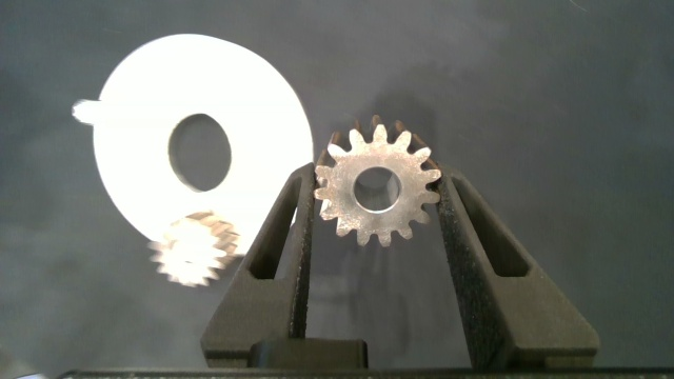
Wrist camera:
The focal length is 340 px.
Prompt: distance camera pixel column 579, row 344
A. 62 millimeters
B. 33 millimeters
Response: A.

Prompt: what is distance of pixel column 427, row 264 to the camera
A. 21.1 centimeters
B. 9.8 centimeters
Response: A.

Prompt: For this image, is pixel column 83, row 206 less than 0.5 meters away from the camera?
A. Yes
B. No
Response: A.

